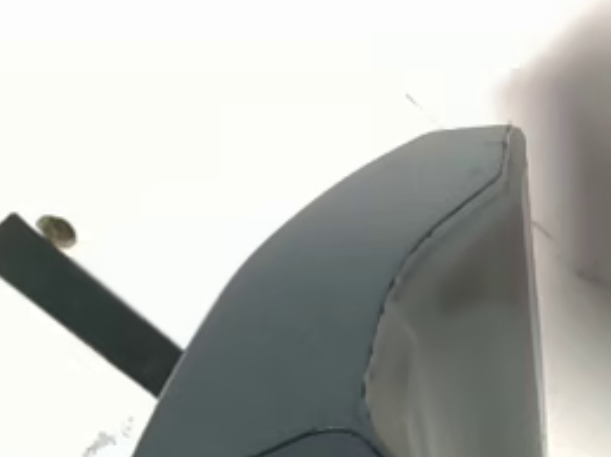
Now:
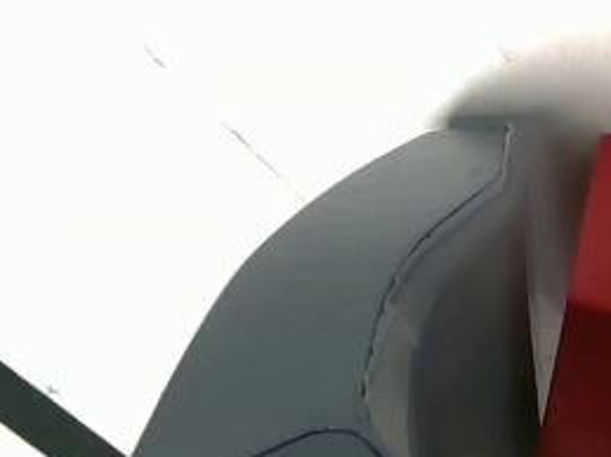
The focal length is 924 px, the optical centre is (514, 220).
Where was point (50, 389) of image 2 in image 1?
hidden
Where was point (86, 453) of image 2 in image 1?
hidden
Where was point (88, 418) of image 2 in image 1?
hidden
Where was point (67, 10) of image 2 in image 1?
[275, 2]
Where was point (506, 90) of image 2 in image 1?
out of view
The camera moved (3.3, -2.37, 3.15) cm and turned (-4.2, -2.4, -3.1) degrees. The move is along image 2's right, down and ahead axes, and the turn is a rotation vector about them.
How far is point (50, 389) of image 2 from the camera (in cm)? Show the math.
Same point in image 1: hidden, so can't triangulate
Depth ~ 19.9 cm
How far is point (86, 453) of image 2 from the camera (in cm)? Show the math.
Same point in image 1: hidden, so can't triangulate
Depth ~ 21.1 cm
